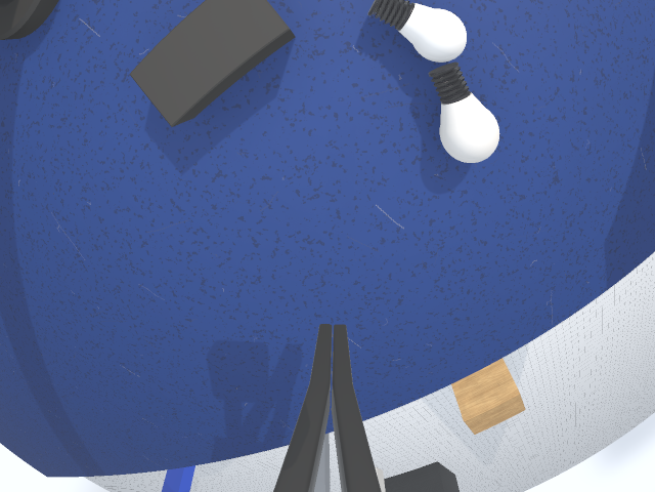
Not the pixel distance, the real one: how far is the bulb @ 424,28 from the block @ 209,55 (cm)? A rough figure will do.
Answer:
Around 10 centimeters, point to point.
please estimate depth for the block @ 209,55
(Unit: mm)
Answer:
I'd say 121 millimeters.
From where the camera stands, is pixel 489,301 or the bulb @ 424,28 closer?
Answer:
The closer one is the bulb @ 424,28.
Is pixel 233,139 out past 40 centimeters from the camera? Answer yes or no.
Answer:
No
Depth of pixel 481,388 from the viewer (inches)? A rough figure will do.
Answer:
Around 48 inches.
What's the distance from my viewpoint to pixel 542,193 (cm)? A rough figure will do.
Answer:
It's about 19 centimeters away.
